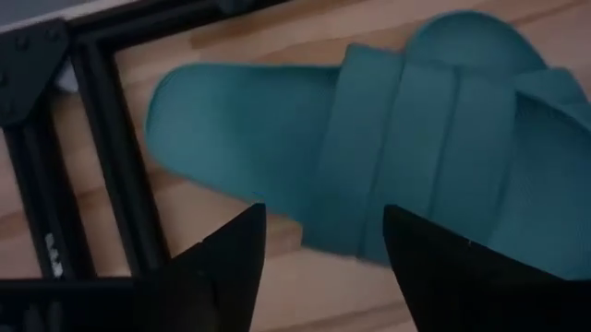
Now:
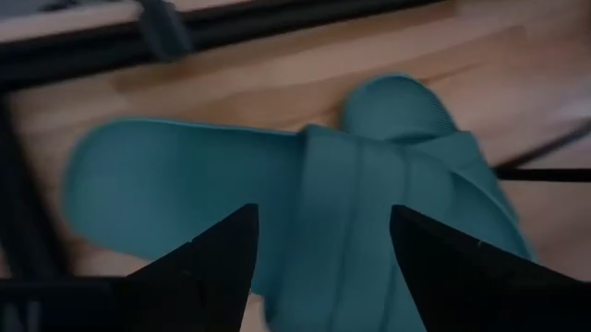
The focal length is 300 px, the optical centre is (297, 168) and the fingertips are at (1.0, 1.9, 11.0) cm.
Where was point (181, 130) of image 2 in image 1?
[240, 72]
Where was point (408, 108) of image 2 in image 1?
[484, 45]
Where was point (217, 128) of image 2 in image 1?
[269, 67]
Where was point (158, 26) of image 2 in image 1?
out of view
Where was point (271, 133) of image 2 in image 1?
[317, 66]
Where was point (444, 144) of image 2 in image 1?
[530, 79]
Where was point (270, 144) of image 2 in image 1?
[317, 78]
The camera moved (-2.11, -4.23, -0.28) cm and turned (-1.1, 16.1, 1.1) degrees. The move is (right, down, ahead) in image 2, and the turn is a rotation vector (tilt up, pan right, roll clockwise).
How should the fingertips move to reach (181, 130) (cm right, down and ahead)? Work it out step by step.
Same point in image 1: (240, 72)
Lens distortion: small
With the camera's turn undone = (240, 72) rotated by (1.1, -16.1, -1.1) degrees = (142, 57)
Disparity in y = 57 - 130 = -73 px
Pixels from centre = 57 - 168 = -111 px
Depth = (focal length * move down - pixels from centre * move ahead) / disparity = (300 * (-4.23) - (-111) * (-0.28)) / (-73) = (-1269 - 31.08) / (-73) = -1300.08 / (-73) = 17.8 cm
Right of the camera = (x - centre x) * depth / focal length = (181 - 297) * 17.8 / 300 = -6.9 cm
Down from the camera = (y - centre y) * depth / focal length = (130 - 168) * 17.8 / 300 = -2.3 cm
From the fingertips = (right, down, depth) - fingertips = (-6.9, -2.3, 17.8) - (1.0, 1.9, 11.0) = (-7.9, -4.2, 6.8) cm
Between the fingers? no
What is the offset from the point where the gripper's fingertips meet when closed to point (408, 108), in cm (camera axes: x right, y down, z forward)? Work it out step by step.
Same point in image 1: (484, 45)
Lens distortion: small
With the camera's turn undone = (484, 45) rotated by (1.1, -16.1, -1.1) degrees = (381, 51)
Disparity in y = 51 - 108 = -57 px
Pixels from centre = 51 - 168 = -117 px
Depth = (focal length * move down - pixels from centre * move ahead) / disparity = (300 * (-4.23) - (-117) * (-0.28)) / (-57) = (-1269 - 32.76) / (-57) = -1301.76 / (-57) = 22.8 cm
Right of the camera = (x - centre x) * depth / focal length = (408 - 297) * 22.8 / 300 = 8.4 cm
Down from the camera = (y - centre y) * depth / focal length = (108 - 168) * 22.8 / 300 = -4.6 cm
From the fingertips = (right, down, depth) - fingertips = (8.4, -4.6, 22.8) - (1.0, 1.9, 11.0) = (7.4, -6.5, 11.8) cm
Between the fingers? no
